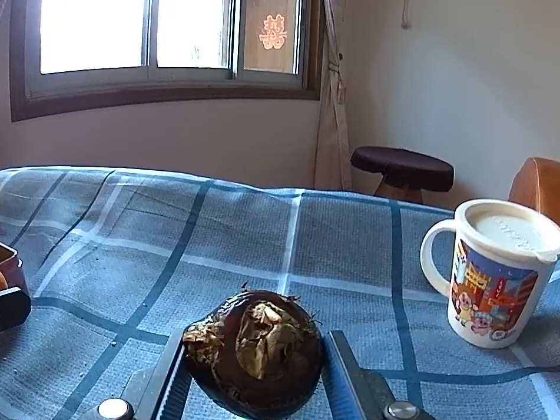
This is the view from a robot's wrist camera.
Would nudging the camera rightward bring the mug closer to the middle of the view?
Yes
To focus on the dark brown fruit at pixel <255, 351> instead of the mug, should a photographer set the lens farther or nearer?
Nearer
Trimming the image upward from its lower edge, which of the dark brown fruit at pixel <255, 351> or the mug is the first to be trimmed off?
The dark brown fruit
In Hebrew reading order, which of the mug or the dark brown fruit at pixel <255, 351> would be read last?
The dark brown fruit
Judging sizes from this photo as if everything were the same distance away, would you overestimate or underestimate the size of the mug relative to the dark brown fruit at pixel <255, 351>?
Underestimate
